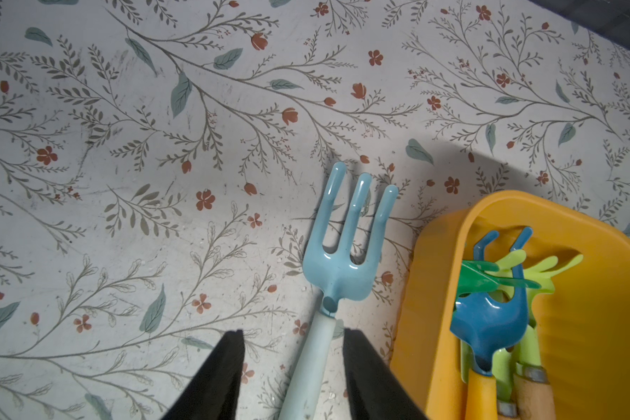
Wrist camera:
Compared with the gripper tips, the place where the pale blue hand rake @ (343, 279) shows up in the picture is higher.
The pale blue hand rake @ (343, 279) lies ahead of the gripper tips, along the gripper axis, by 9 centimetres.
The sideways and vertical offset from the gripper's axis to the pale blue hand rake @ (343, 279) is 5 centimetres right and 5 centimetres down.
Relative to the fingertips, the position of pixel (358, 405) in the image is lower.
